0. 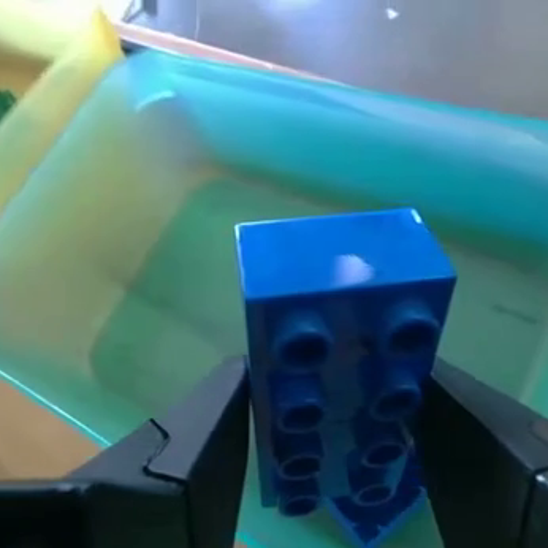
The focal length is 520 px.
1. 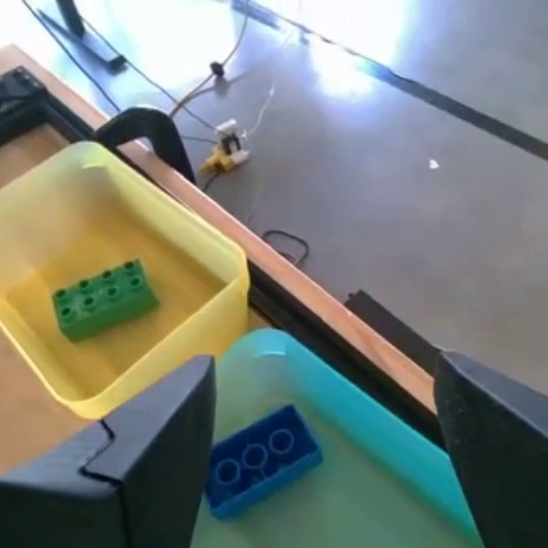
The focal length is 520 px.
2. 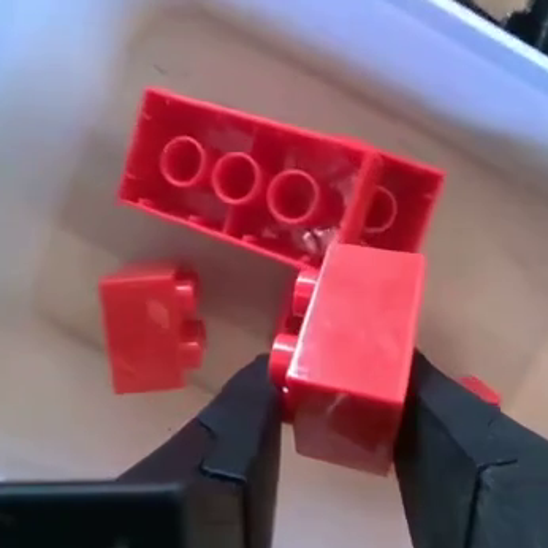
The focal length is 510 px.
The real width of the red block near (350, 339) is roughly 2 centimetres.
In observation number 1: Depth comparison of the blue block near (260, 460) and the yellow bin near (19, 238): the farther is the yellow bin.
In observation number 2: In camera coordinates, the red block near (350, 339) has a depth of 9 centimetres.
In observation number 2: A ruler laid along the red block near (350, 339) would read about 4 centimetres.
